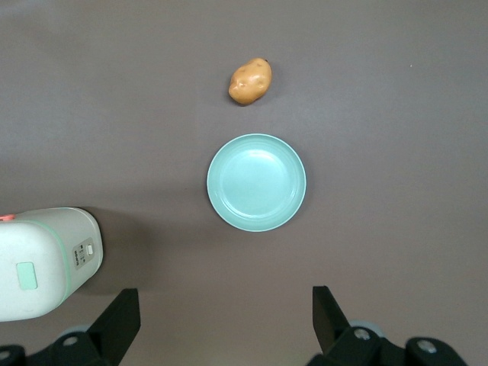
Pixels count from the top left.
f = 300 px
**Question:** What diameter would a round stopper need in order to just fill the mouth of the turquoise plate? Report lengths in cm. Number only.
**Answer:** 18

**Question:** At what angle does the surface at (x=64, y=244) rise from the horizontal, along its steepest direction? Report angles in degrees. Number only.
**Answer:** 86

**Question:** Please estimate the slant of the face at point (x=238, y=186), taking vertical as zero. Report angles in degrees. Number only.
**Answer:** 89

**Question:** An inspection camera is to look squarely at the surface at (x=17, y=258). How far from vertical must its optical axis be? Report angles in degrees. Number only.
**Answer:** 3

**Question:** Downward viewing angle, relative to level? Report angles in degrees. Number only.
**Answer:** 83

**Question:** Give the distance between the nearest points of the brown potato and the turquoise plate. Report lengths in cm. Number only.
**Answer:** 6

